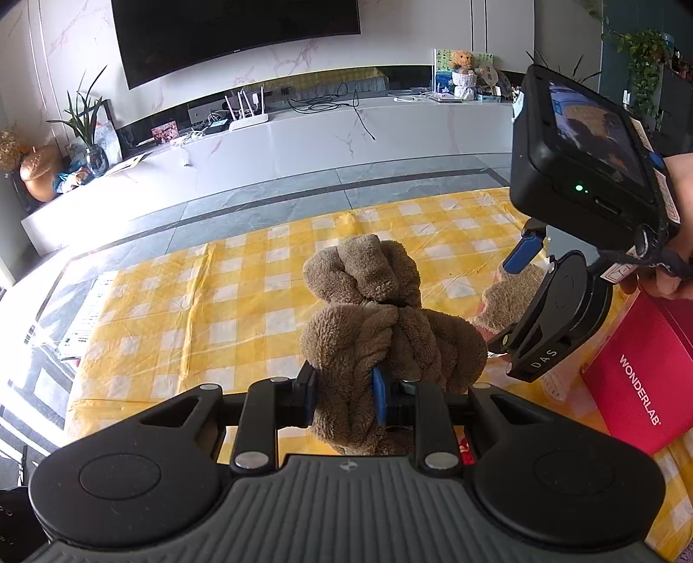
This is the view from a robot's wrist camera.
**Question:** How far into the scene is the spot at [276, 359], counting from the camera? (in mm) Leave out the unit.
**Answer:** 287

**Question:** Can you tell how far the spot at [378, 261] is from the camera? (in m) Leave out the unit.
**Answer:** 0.173

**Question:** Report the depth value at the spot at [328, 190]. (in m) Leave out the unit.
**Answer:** 1.376

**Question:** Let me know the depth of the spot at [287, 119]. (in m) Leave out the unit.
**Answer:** 1.318

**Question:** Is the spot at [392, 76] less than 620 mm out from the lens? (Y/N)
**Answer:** N

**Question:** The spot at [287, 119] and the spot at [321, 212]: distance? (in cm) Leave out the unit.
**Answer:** 51.6

